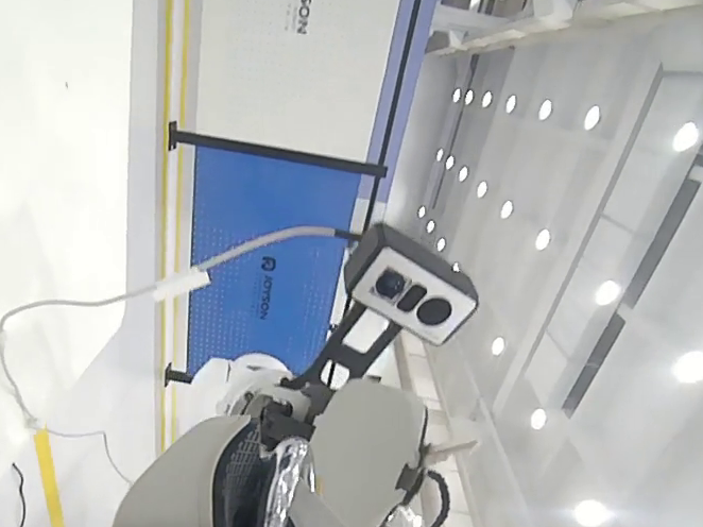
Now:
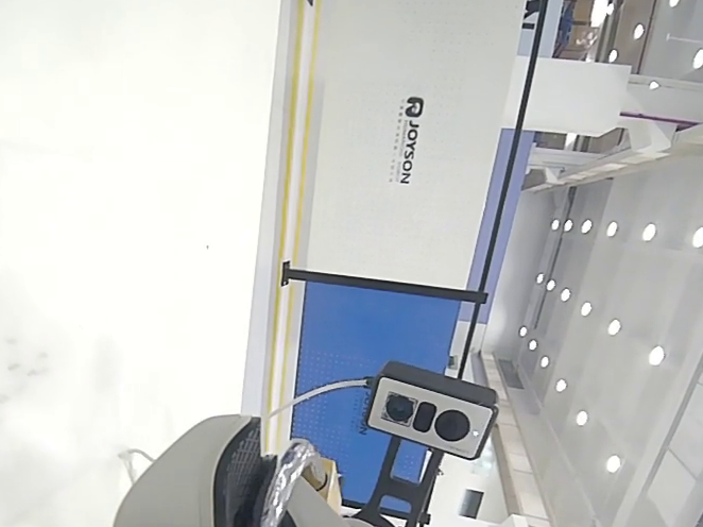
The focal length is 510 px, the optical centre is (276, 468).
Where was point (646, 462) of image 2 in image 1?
[526, 344]
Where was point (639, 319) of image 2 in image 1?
[530, 201]
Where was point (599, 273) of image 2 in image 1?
[496, 151]
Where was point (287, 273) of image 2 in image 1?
[174, 135]
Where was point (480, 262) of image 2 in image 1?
[380, 132]
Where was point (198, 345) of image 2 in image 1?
[71, 203]
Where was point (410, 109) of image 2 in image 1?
out of view
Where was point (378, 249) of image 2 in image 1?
[274, 110]
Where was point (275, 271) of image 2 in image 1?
[160, 132]
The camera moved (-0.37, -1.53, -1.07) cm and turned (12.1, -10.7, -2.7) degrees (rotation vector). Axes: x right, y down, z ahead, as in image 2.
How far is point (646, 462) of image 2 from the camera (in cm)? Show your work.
In image 1: (526, 344)
Lens distortion: too large to triangulate
Depth ≈ 523.9 cm
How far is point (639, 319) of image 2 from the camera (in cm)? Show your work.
In image 1: (530, 201)
Lens distortion: too large to triangulate
Depth ≈ 560.2 cm
